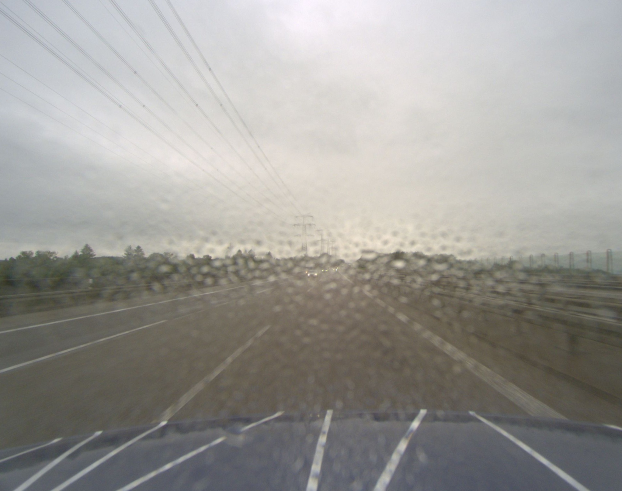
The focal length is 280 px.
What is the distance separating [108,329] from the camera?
874 cm

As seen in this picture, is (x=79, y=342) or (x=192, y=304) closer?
(x=79, y=342)

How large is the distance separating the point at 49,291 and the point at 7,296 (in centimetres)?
189

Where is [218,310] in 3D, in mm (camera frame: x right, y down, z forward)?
(-3950, 2842, 12013)

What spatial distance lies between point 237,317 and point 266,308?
7.80 ft

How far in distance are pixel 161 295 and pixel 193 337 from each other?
16464 mm

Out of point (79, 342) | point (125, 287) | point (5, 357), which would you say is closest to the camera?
point (5, 357)

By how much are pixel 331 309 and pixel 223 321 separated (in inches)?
168

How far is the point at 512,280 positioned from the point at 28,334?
45207 mm

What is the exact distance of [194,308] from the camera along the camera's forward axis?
13.1 meters

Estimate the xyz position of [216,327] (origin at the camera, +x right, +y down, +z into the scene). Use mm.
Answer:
(-2874, 2514, 8492)

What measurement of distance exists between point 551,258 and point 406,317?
3288 cm

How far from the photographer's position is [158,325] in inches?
359

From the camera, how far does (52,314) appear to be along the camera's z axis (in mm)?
12916

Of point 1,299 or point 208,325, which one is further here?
point 1,299

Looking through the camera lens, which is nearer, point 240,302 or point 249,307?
point 249,307

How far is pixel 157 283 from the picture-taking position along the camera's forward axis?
975 inches

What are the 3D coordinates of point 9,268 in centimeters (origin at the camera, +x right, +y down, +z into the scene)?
(-8424, 706, 8398)

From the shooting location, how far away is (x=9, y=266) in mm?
83919

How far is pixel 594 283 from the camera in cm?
2350

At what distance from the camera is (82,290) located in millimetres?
17686

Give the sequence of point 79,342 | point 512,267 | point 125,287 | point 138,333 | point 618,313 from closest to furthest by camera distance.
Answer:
1. point 618,313
2. point 79,342
3. point 138,333
4. point 125,287
5. point 512,267

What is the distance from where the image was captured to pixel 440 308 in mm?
10068
